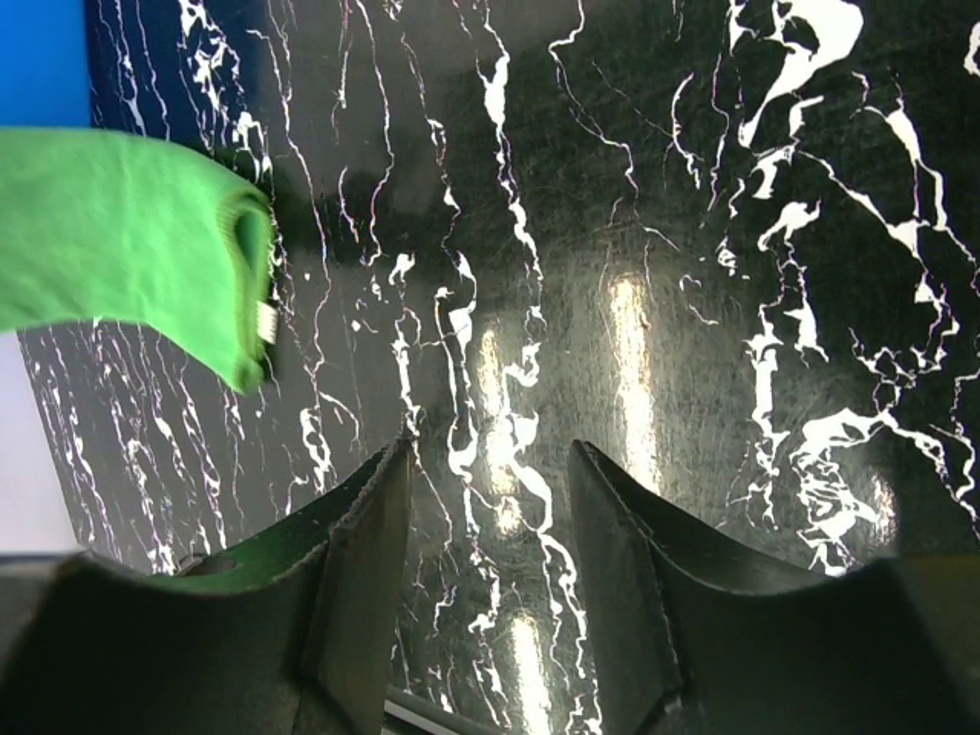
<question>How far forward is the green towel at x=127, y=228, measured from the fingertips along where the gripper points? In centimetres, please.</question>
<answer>about 27.0 centimetres</answer>
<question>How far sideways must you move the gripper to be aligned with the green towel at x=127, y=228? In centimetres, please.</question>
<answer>left 25.9 centimetres</answer>
